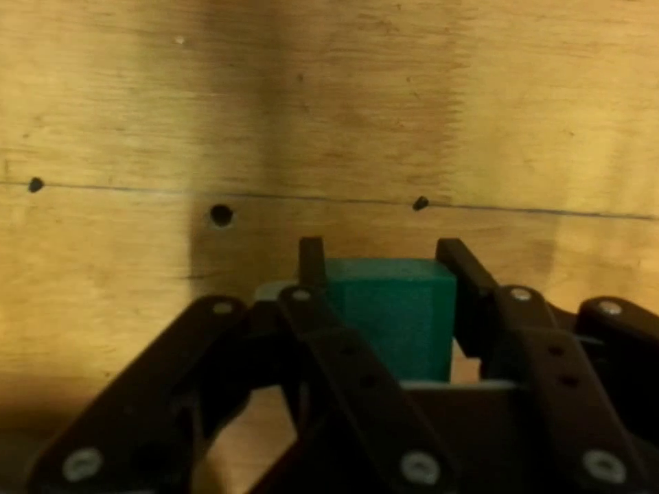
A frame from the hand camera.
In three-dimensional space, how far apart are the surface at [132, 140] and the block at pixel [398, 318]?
0.114 m
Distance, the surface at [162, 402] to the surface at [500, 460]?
0.056 m
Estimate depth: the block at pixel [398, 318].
0.146 m
